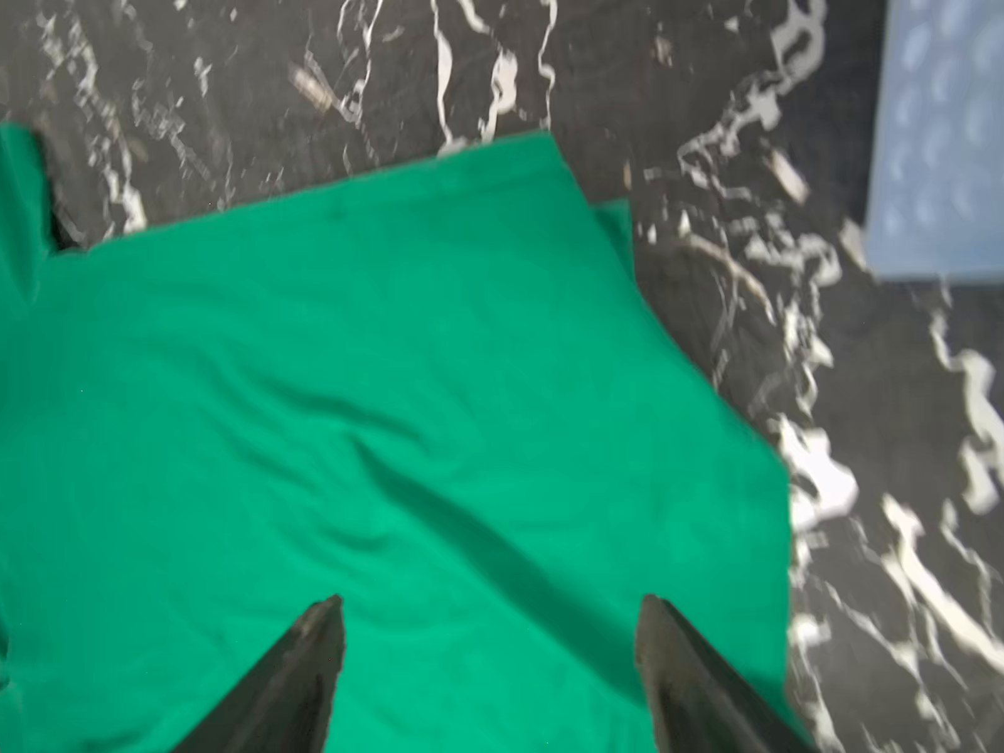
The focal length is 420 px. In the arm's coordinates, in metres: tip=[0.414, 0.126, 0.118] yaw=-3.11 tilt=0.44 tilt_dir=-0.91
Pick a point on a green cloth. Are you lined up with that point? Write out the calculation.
Green cloth: pixel (364, 388)
Where the gripper would land: (553, 474)
Offset right in the picture ≈ -0.096 m
Offset up in the picture ≈ 0.033 m
Picture right, in the arm's axes = (cos(yaw), sin(yaw)) = (cos(-3.11), sin(-3.11)) = (-1.000, -0.032)
Picture up, in the arm's axes = (-sin(yaw), cos(yaw)) = (0.032, -1.000)
Move = offset right × picture right + offset up × picture up = -0.096 × (-1.000, -0.032) + 0.033 × (0.032, -1.000) = (0.097, -0.030) m
Target = tip + move = (0.414, 0.126) + (0.097, -0.030) = (0.511, 0.096) m
Distance to move = √(0.097² + (-0.030)²) = 0.102 m
Lined up (within 0.02 m)? 0.102 ≥ 0.02, so no
